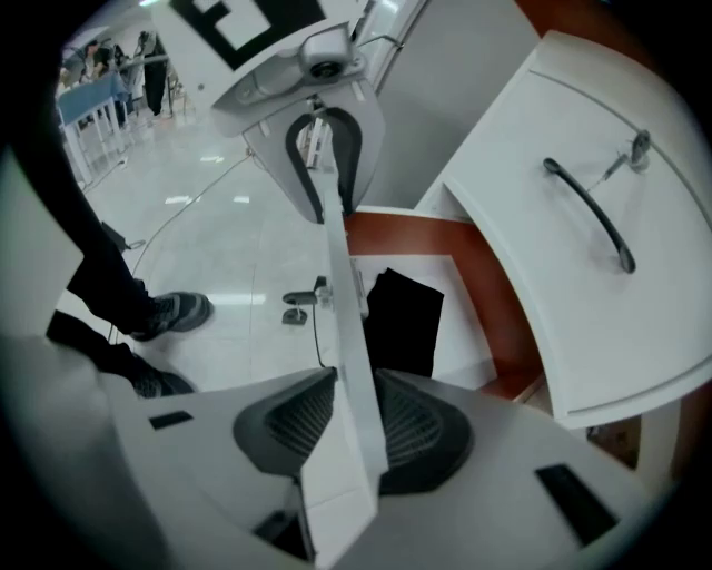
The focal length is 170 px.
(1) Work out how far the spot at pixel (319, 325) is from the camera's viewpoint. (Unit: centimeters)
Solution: 50.8cm
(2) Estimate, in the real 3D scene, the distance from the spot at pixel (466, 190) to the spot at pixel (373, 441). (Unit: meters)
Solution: 0.257m
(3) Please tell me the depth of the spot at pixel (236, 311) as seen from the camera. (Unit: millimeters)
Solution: 443mm
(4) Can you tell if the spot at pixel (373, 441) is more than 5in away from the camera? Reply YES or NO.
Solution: NO
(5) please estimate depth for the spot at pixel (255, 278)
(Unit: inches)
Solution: 20.0in
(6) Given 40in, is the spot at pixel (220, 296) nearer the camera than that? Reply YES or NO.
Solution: YES
